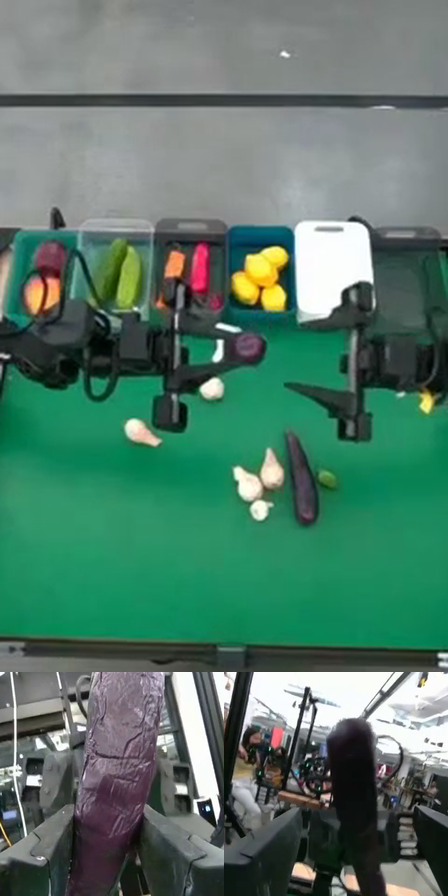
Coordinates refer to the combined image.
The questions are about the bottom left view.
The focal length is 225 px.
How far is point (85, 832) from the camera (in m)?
0.090
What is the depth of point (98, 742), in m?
0.089
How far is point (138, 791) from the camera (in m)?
0.089
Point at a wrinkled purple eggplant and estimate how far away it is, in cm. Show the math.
Location: (119, 751)
Endpoints: (84, 768), (154, 776)
Size in pixels = sqrt((154 - 84)^2 + (776 - 768)^2) = 70 px
True size ≈ 2.9 cm
Depth = focal length * true size / size in pixels = 225 * 2.9 / 70 = 9.3 cm
